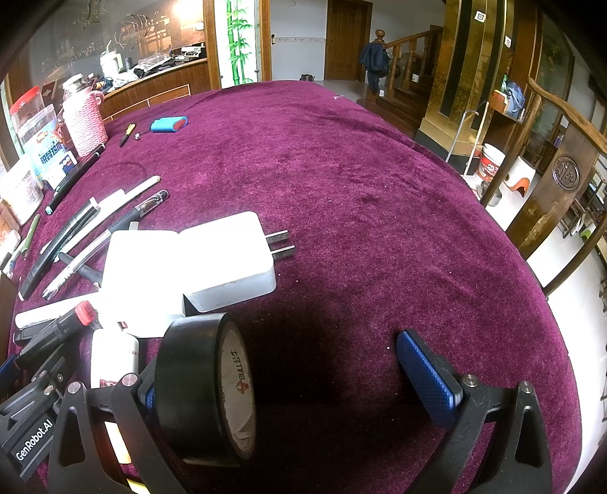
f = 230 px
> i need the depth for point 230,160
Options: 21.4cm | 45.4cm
21.4cm
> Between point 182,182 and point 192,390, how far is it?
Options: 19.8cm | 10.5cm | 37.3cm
19.8cm
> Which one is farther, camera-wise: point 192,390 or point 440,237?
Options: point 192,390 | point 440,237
point 440,237
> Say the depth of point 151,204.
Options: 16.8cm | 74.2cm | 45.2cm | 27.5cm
16.8cm
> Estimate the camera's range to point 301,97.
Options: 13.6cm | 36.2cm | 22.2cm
36.2cm
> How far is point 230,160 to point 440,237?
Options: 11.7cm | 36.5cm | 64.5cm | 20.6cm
20.6cm
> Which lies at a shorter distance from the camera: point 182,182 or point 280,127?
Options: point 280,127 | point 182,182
point 182,182
